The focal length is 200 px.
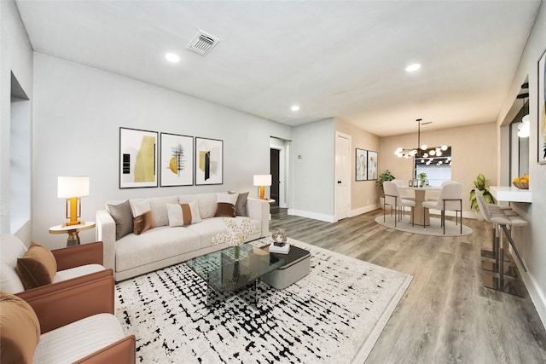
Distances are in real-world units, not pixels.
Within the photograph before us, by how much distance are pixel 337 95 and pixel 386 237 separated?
288 centimetres

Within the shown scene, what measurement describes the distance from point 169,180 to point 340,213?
4243 millimetres

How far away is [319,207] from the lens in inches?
217

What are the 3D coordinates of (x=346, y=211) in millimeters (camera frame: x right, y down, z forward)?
(2093, 847, 5801)

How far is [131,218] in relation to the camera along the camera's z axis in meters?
2.78

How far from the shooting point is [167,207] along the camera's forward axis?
3.10m

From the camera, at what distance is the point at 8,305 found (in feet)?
2.71

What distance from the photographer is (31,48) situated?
2.39 m

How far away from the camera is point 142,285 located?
2.25 meters

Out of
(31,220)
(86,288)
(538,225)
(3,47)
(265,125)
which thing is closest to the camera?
(86,288)

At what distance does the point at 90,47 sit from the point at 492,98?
640 cm

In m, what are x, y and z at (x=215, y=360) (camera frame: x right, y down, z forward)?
(-0.39, 1.19, 1.37)

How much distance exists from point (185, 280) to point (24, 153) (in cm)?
237

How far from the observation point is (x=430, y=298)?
2.06m

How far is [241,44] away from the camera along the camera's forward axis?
2.34m

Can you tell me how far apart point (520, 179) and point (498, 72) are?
62.4 inches

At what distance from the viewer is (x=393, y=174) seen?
23.7 feet

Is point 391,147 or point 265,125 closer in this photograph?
point 265,125

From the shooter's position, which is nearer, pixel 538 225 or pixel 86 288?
pixel 86 288

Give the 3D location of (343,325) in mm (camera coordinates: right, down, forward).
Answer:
(582, 1185, 1690)

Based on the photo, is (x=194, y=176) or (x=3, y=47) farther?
(x=194, y=176)

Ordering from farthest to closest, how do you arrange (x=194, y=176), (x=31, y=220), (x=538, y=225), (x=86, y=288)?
(x=194, y=176) > (x=31, y=220) > (x=538, y=225) > (x=86, y=288)

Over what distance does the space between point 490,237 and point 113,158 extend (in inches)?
268
